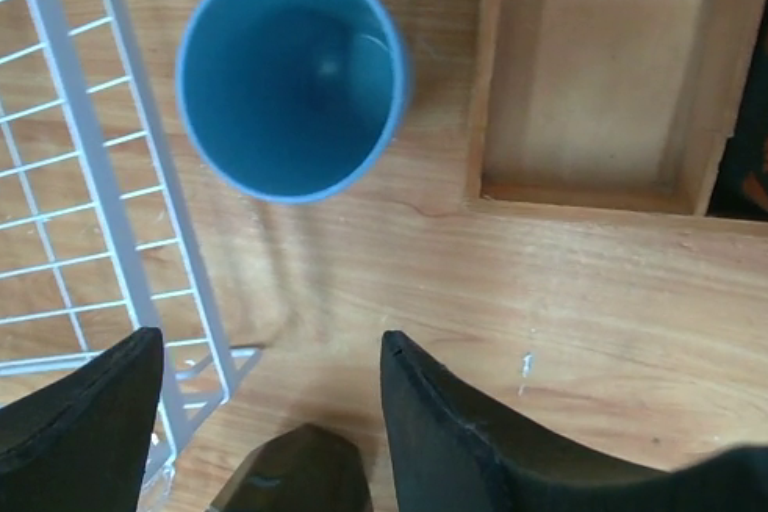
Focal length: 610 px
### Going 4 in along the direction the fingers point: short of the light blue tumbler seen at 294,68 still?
Yes

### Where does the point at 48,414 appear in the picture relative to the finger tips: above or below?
Below

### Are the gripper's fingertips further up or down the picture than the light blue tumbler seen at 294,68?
Down

